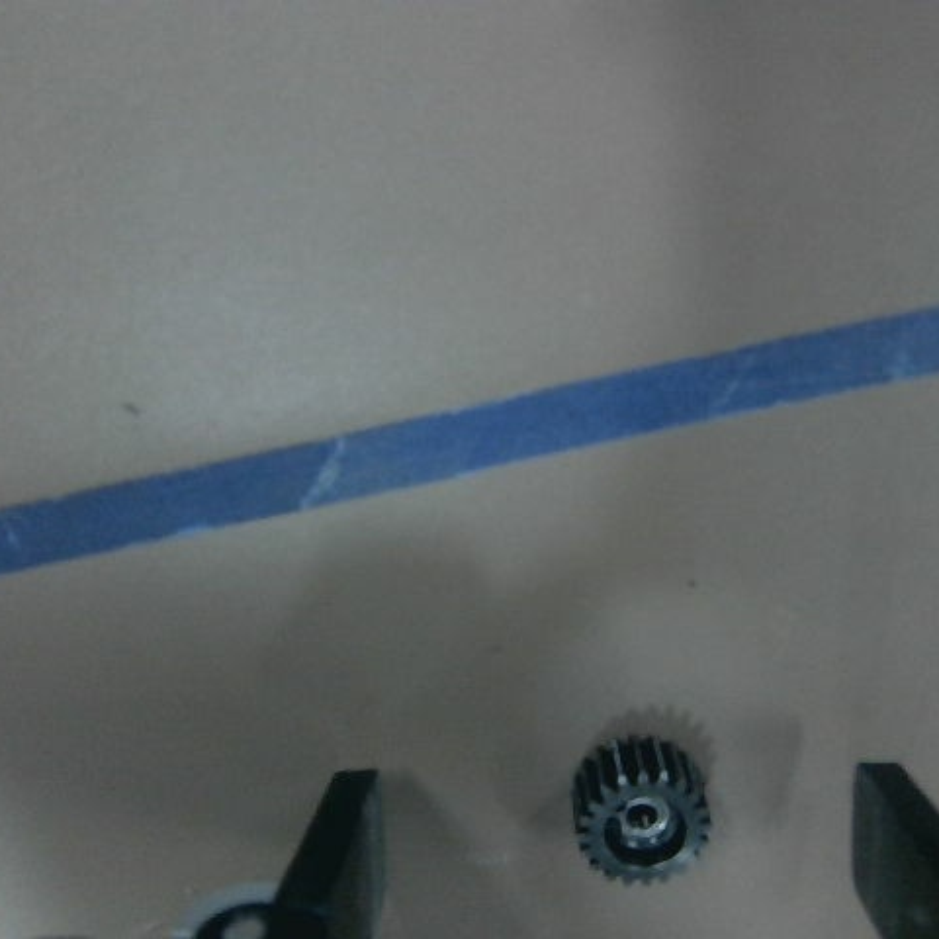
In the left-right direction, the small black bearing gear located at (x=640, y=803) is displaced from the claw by 0.4 cm right.
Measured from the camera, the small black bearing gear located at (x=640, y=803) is 14.8 cm away.
